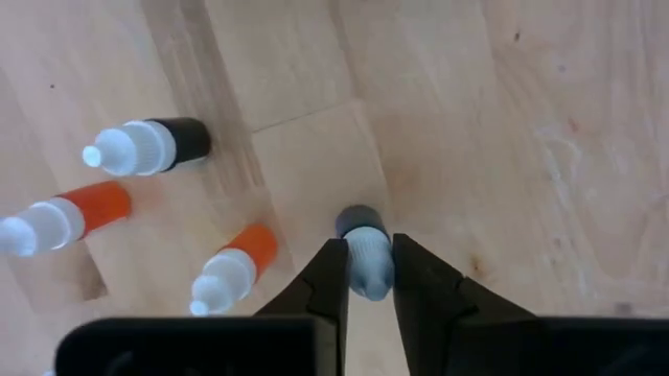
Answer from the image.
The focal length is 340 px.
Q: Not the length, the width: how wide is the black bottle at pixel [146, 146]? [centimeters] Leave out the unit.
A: 1.7
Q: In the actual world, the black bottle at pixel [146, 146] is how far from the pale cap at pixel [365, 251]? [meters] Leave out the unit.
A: 0.073
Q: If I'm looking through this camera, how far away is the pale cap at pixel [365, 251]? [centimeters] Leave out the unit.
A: 10.0
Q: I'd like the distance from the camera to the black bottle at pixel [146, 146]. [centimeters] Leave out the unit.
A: 10.2
